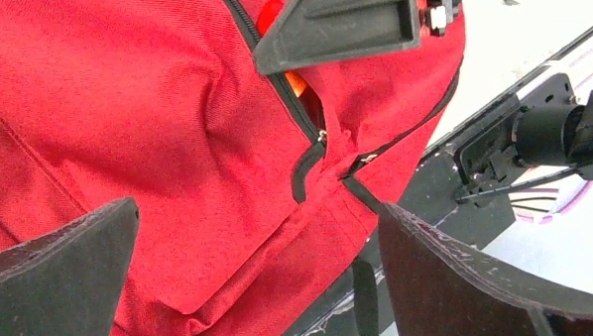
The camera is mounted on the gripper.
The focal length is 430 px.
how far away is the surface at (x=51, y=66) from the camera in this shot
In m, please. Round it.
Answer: 0.22
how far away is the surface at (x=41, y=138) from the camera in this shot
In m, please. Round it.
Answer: 0.24
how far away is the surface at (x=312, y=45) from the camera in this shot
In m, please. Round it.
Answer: 0.21
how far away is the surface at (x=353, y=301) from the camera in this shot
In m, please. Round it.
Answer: 0.39
